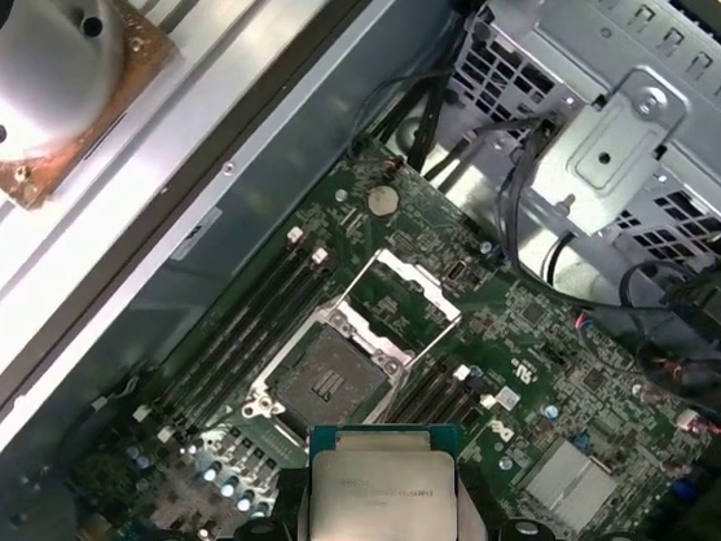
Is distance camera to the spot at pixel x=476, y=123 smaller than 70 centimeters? yes
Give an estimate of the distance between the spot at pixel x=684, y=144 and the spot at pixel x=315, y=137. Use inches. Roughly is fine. 7 inches
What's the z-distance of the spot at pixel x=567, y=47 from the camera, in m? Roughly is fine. 0.27 meters
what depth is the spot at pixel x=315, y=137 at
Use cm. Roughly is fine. 26 centimeters
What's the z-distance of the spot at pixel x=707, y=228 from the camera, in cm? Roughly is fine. 28 centimeters
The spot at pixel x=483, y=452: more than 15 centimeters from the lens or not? yes
